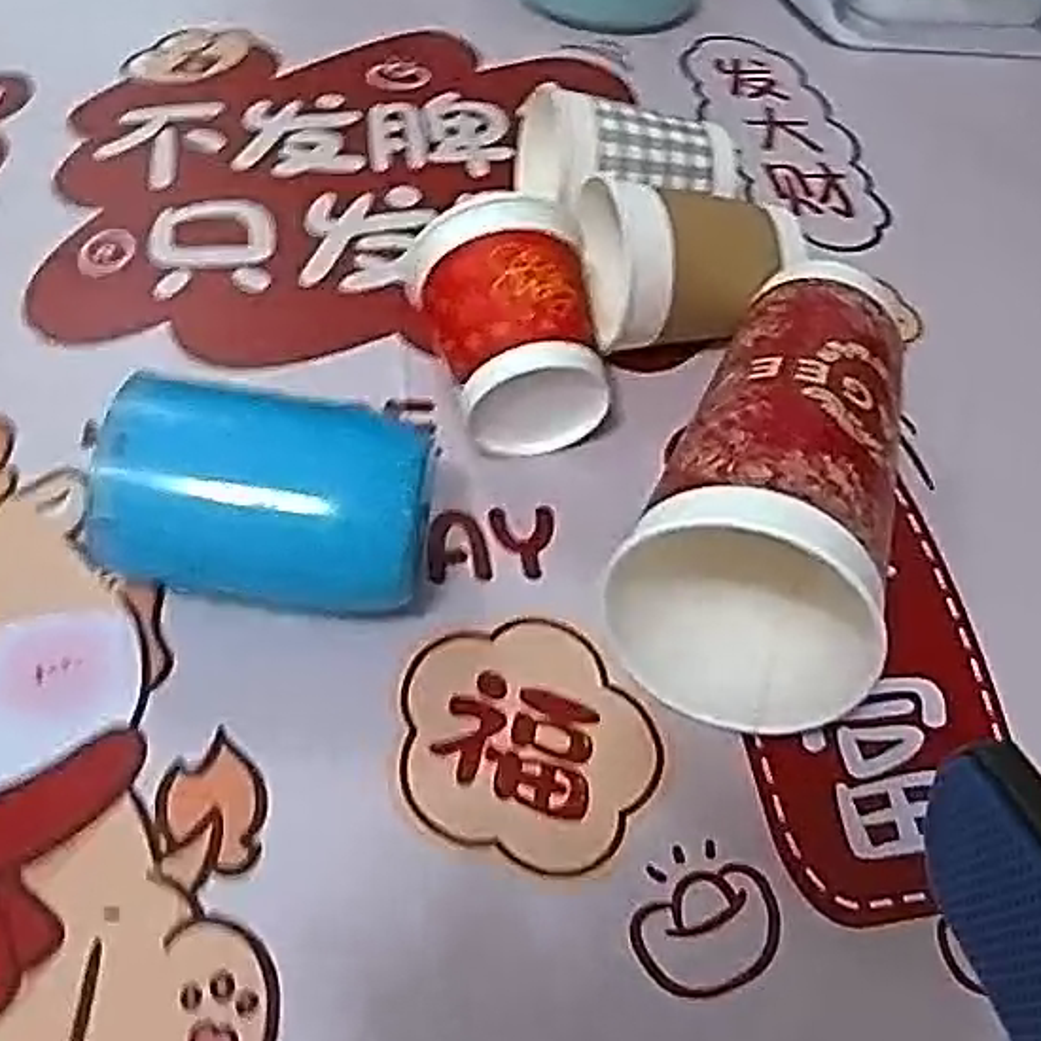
> Is pulling the tall red paper cup located at [739, 604] to the right in the photo a way to move it away from the small red cup located at [498, 288]?
1: no
2: yes
2: yes
> Which half of the photo should I crop off to keep the tall red paper cup located at [739, 604], left or right?
1: left
2: right
1: left
> To close the gap between the blue cup located at [235, 493] and the small red cup located at [498, 288] by moving only the blue cup located at [235, 493], which way should the arm slide it in the image, left or right?
1: right
2: left
1: right
